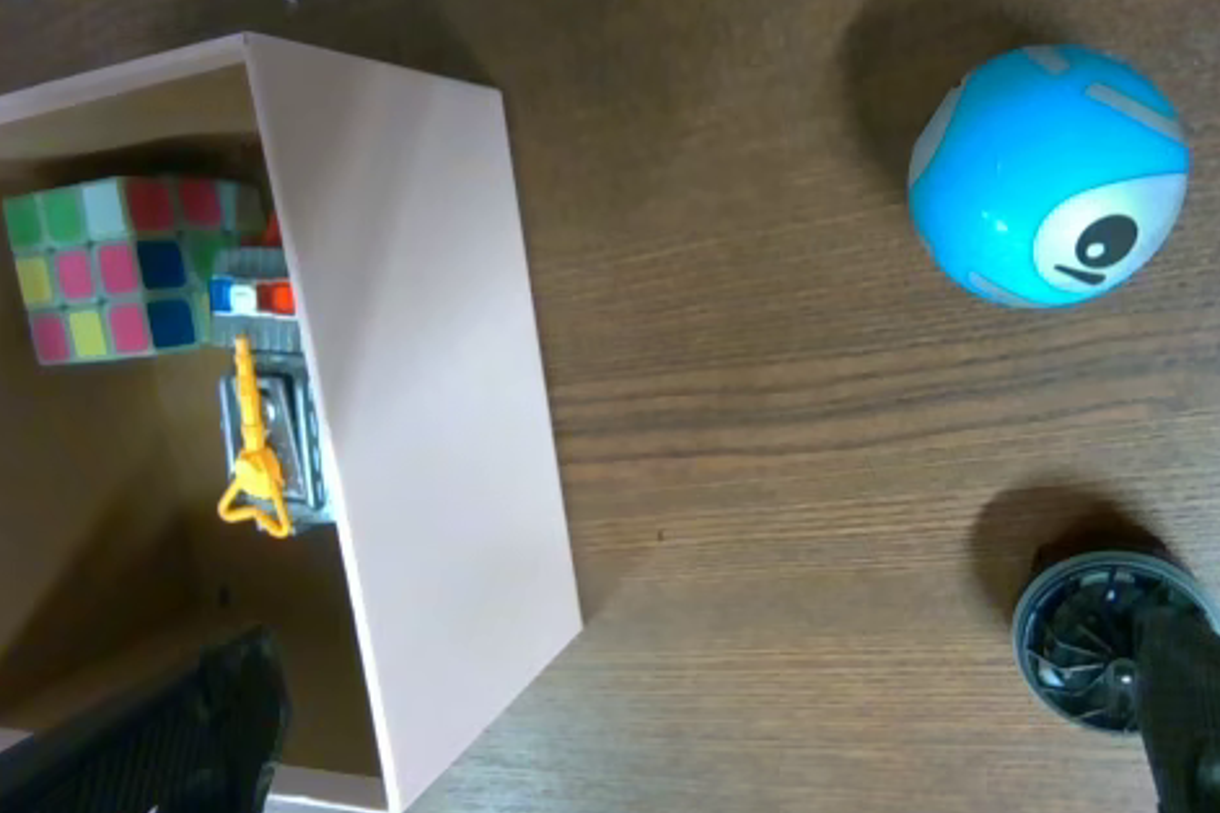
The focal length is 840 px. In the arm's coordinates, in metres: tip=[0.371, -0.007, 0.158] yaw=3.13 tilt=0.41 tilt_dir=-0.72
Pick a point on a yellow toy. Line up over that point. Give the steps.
Yellow toy: at (257, 469)
Where the gripper would land: (869, 392)
Offset right in the picture ≈ -0.154 m
Offset up in the picture ≈ -0.018 m
Picture right, in the arm's axes = (cos(yaw), sin(yaw)) = (cos(3.13), sin(3.13)) = (-1.000, 0.012)
Picture up, in the arm's axes = (-sin(yaw), cos(yaw)) = (-0.012, -1.000)
Move = offset right × picture right + offset up × picture up = -0.154 × (-1.000, 0.012) + (-0.018) × (-0.012, -1.000) = (0.154, 0.016) m
New position = tip + move = (0.371, -0.007) + (0.154, 0.016) = (0.525, 0.009) m
Length of the move = √(0.154² + 0.016²) = 0.155 m
Lined up before moving (within 0.02 m)? 0.155 ≥ 0.02, so no
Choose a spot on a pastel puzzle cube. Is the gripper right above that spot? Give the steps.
Pastel puzzle cube: at (117, 239)
Where the gripper would land: (869, 392)
Offset right in the picture ≈ -0.225 m
Offset up in the picture ≈ 0.043 m
Picture right, in the arm's axes = (cos(yaw), sin(yaw)) = (cos(3.13), sin(3.13)) = (-1.000, 0.012)
Picture up, in the arm's axes = (-sin(yaw), cos(yaw)) = (-0.012, -1.000)
Move = offset right × picture right + offset up × picture up = -0.225 × (-1.000, 0.012) + 0.043 × (-0.012, -1.000) = (0.224, -0.046) m
New position = tip + move = (0.371, -0.007) + (0.224, -0.046) = (0.595, -0.053) m
Length of the move = √(0.224² + (-0.046)²) = 0.229 m
Lined up (within 0.02 m)? 0.229 ≥ 0.02, so no
